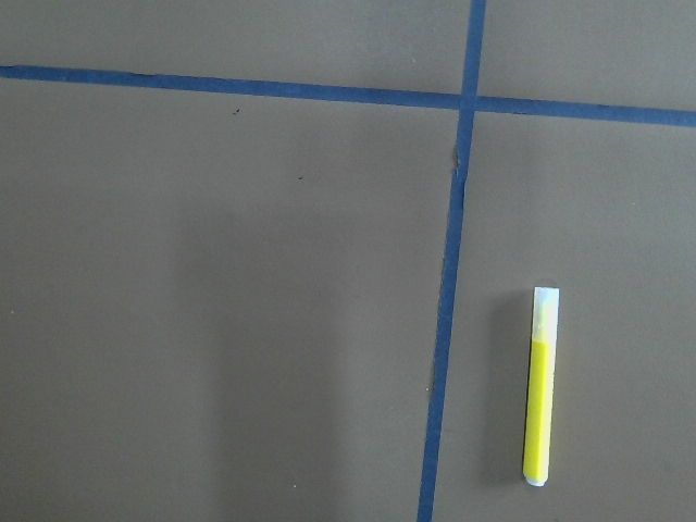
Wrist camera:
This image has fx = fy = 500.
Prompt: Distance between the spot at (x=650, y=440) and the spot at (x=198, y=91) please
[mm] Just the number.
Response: 393

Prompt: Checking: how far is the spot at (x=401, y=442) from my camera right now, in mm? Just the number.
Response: 351

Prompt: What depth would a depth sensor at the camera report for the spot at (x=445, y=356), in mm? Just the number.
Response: 347

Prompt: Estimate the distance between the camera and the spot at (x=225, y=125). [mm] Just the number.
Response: 354

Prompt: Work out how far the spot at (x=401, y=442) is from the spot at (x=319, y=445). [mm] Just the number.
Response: 58

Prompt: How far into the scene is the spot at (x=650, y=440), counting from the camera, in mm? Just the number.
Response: 339

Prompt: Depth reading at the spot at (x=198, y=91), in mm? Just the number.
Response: 355

